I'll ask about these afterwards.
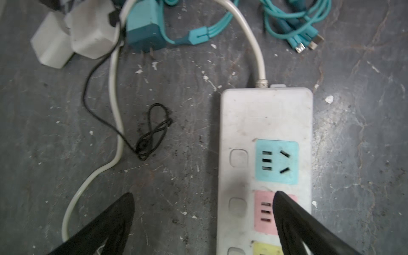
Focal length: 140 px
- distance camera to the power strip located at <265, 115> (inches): 5.0
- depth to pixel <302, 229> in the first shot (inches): 2.5
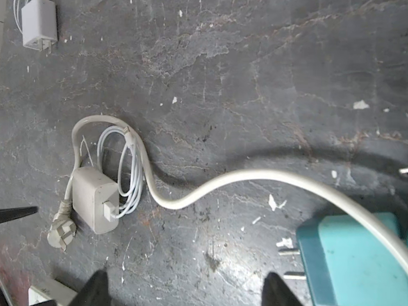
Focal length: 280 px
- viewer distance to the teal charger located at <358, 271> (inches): 5.4
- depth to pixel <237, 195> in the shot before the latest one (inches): 5.2
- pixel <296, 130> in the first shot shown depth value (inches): 4.8
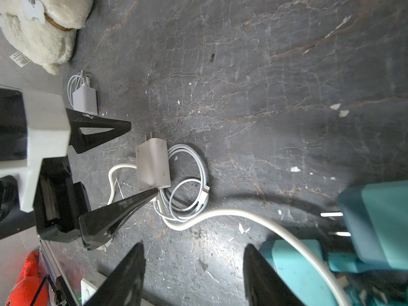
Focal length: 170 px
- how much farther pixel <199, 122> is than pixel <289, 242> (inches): 3.1
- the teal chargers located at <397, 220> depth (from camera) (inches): 3.9
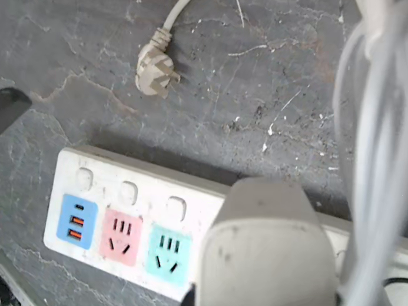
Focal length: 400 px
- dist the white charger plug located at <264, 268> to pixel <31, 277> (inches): 15.0
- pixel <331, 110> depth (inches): 10.8
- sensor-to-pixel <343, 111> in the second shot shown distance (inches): 6.3
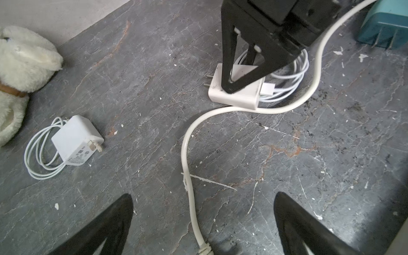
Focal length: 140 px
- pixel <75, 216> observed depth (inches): 8.2
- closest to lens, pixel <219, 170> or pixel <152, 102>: pixel <219, 170>
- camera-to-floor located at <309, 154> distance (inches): 6.2
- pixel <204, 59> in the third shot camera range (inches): 7.9
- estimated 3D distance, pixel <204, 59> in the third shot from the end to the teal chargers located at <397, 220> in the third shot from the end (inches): 7.9
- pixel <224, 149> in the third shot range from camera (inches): 7.4
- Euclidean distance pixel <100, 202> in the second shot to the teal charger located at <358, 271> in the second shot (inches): 8.1
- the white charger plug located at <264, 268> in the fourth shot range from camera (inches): 3.0
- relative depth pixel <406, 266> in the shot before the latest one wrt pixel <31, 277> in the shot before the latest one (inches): -6.7
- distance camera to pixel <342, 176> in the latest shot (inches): 5.8
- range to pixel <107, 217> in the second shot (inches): 10.3
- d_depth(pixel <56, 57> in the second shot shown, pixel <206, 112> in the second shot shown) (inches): 5.8
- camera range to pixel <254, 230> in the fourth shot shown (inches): 3.0
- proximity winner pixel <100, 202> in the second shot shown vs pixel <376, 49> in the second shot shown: pixel <376, 49> in the second shot shown
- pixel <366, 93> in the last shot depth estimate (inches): 6.3
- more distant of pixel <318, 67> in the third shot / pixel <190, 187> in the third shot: pixel <190, 187> in the third shot
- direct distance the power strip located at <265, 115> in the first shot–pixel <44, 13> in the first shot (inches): 15.3
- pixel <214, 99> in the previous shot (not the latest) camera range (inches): 12.5
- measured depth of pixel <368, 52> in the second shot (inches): 5.9
